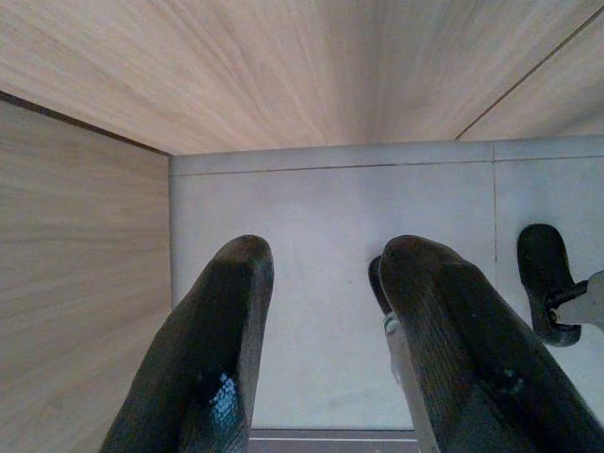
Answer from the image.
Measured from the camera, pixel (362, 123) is five hundred sixteen millimetres away.
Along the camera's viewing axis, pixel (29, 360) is four hundred two millimetres out.
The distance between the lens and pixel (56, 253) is four hundred thirty-eight millimetres.
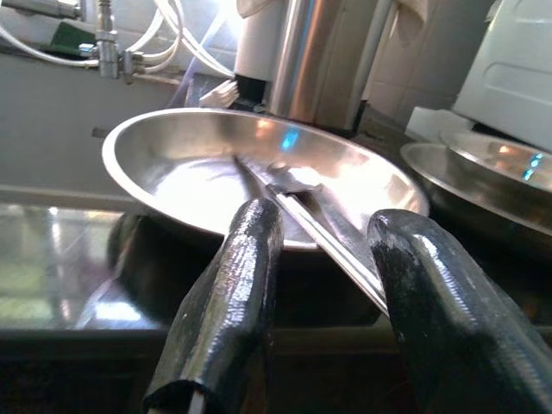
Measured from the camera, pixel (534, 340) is fifty-five millimetres away.
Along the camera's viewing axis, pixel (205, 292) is sixty-two millimetres out.
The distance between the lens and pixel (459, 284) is sixty millimetres.
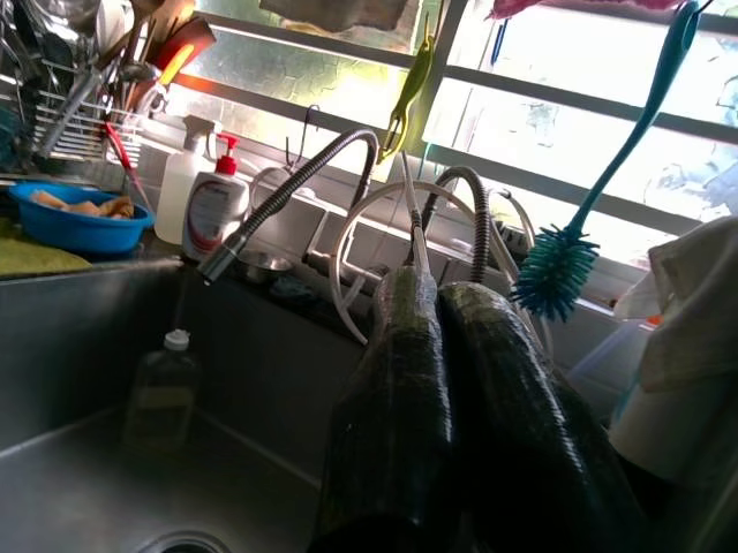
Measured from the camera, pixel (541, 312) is four hundred twenty-three millimetres away.
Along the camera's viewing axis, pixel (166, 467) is five hundred ninety-eight millimetres out.
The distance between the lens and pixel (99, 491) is five hundred thirty-five millimetres.
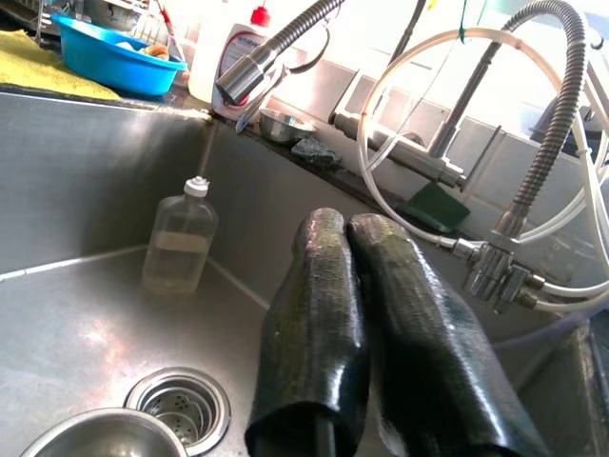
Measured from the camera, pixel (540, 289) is two hundred eighty millimetres away.
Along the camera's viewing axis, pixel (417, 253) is seventy-three millimetres out.
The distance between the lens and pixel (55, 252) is four hundred eighty-one millimetres.
